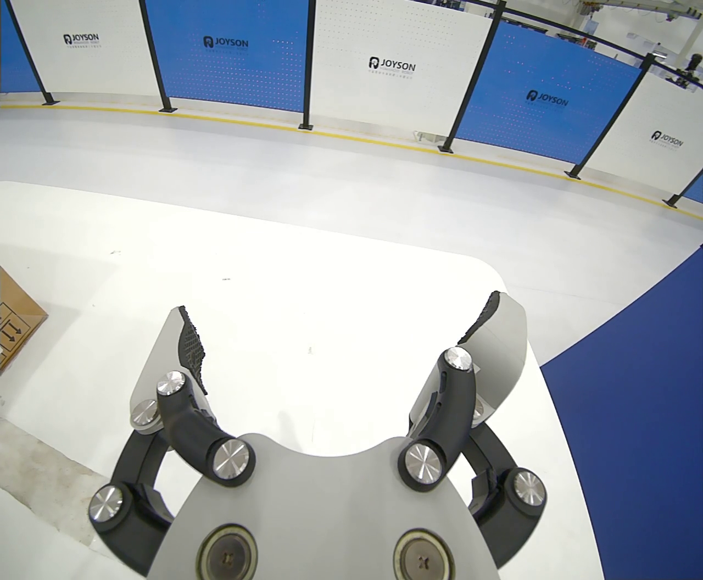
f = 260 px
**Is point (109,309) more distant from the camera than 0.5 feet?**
yep

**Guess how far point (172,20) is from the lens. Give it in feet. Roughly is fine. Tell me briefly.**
The scene depth at point (172,20) is 7 feet.

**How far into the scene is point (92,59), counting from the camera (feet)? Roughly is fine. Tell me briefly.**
Point (92,59) sits 7 feet from the camera.

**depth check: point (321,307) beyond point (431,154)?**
nope

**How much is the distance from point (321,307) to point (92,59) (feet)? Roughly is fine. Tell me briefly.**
The distance from point (321,307) to point (92,59) is 12 feet.

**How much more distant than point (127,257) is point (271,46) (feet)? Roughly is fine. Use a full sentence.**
From the viewpoint, point (271,46) is farther than point (127,257) by approximately 6 feet.

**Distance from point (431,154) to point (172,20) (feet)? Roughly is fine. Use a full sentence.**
The actual distance between point (172,20) and point (431,154) is close to 8 feet.

